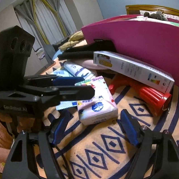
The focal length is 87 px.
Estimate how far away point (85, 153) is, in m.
0.095
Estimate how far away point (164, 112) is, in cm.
9.3
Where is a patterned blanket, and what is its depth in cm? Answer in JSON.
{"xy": [125, 147], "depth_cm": 8.6}
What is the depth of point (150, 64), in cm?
13.1
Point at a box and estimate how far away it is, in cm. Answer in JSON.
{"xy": [154, 42], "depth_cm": 9.7}
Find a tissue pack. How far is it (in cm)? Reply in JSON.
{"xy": [97, 104], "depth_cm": 11.5}
